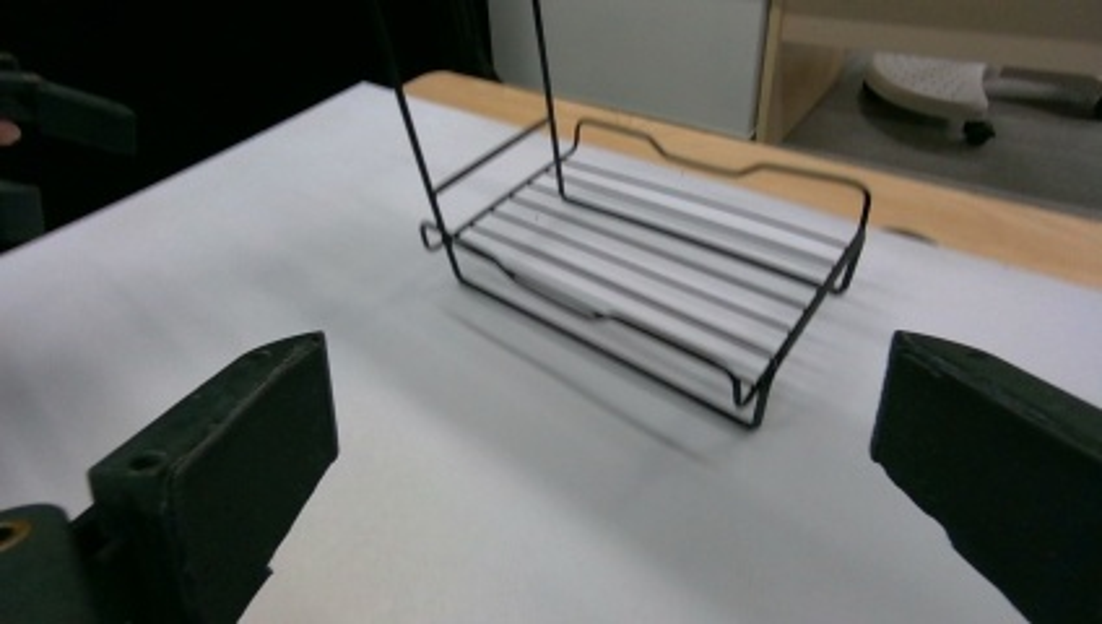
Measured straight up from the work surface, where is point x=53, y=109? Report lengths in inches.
5.5 inches.
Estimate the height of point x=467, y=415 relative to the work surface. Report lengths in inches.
0.0 inches.
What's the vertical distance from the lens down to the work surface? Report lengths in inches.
8.9 inches.
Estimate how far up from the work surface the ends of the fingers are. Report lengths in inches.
5.6 inches.
